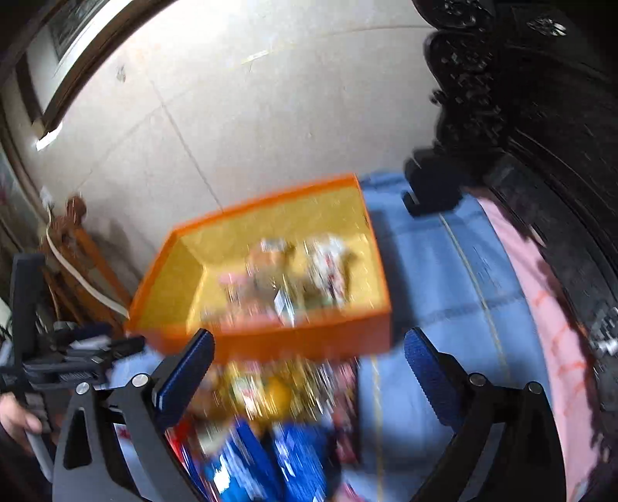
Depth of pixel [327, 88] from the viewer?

314 mm

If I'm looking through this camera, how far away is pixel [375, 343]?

226 mm

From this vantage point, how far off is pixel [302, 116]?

352 mm

